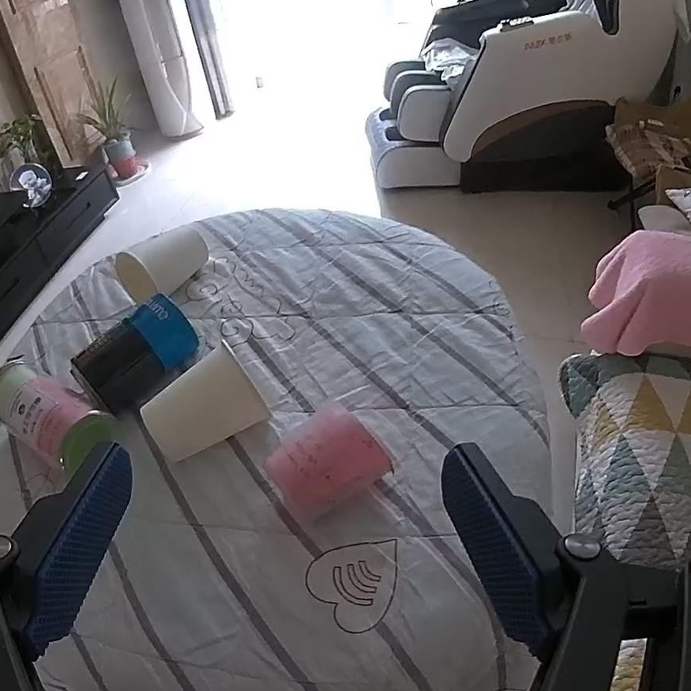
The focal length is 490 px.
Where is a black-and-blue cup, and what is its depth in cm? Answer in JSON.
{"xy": [136, 352], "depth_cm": 41.1}
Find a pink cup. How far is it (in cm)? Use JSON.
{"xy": [329, 468], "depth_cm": 30.2}
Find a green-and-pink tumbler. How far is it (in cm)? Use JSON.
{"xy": [49, 419], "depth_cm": 35.3}
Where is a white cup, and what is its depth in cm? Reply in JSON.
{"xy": [204, 407], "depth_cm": 36.0}
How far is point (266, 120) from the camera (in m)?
2.67
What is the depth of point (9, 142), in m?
1.89
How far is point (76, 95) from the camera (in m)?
2.16
